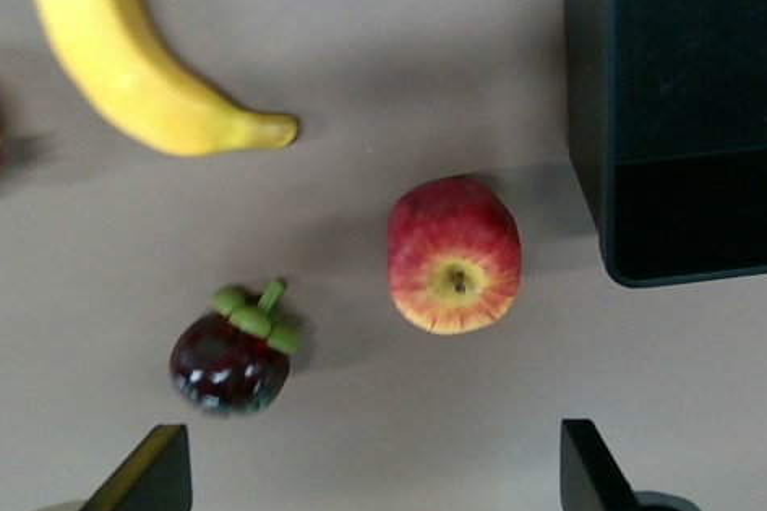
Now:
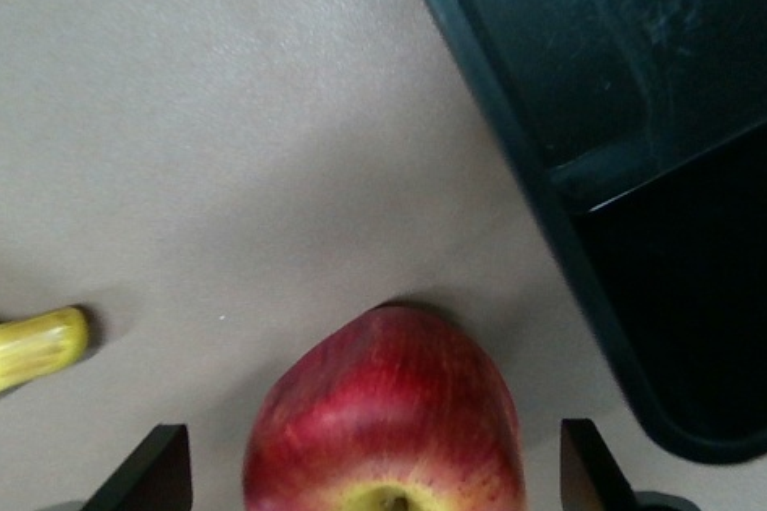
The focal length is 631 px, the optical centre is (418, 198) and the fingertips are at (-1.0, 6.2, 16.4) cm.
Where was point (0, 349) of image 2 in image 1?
[251, 128]
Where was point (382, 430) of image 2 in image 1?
[477, 238]
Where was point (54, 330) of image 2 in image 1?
[281, 126]
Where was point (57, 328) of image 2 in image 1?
[283, 126]
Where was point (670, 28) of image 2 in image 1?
[671, 91]
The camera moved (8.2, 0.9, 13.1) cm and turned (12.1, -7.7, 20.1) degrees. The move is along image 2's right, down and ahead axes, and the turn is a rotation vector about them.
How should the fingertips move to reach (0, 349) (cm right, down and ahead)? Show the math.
Match in image 1: (251, 128)
Lens distortion: small
Without the rotation = (251, 128) rotated by (-12.1, 7.7, -20.1) degrees = (346, 305)
Shift in x = 346 - 0 = 346 px
Pixels from centre = 346 - 418 = -72 px
Depth = (focal length * move right - pixels from centre * move ahead) / shift = (631 * 8.2 - (-72) * 13.1) / 346 = (5174.2 - (-943.2)) / 346 = 6117.4 / 346 = 17.7 cm
Right of the camera ≈ -11.9 cm
Down from the camera ≈ 4.3 cm
Offset = (right, down, depth) - fingertips = (-11.9, 4.3, 17.7) - (-1.0, 6.2, 16.4) = (-10.9, -1.9, 1.3) cm
Between the fingers? no
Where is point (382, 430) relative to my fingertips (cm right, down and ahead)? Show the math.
Match in image 1: (477, 238)
Lens distortion: small
Without the rotation = (477, 238) rotated by (-12.1, 7.7, -20.1) degrees = (601, 336)
Shift in x = 601 - 382 = 219 px
Pixels from centre = 601 - 418 = 183 px
Depth = (focal length * move right - pixels from centre * move ahead) / shift = (631 * 8.2 - 183 * 13.1) / 219 = (5174.2 - 2397.3) / 219 = 2776.9 / 219 = 12.7 cm
Right of the camera = (x - centre x) * depth / focal length = (382 - 418) * 12.7 / 631 = -0.7 cm
Down from the camera = (y - centre y) * depth / focal length = (430 - 198) * 12.7 / 631 = 4.7 cm
Offset = (right, down, depth) - fingertips = (-0.7, 4.7, 12.7) - (-1.0, 6.2, 16.4) = (0.3, -1.5, -3.7) cm
Between the fingers? no
